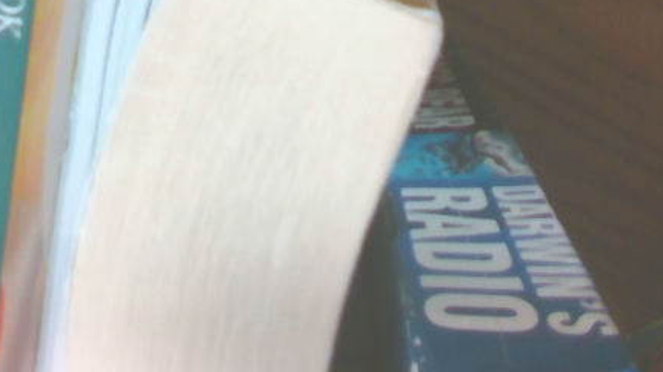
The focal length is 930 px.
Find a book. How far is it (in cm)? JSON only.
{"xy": [268, 96], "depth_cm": 11.6}
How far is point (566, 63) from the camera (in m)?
0.415
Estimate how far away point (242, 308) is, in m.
0.120
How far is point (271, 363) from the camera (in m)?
0.120
